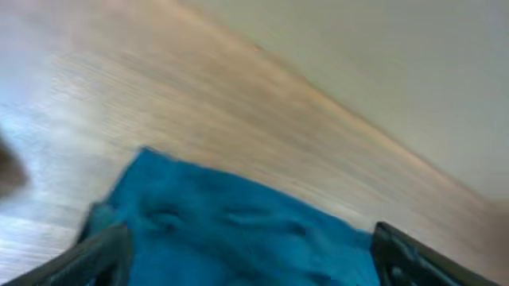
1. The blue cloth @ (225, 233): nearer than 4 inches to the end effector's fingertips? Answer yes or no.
No
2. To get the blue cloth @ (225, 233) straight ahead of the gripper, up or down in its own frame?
Down
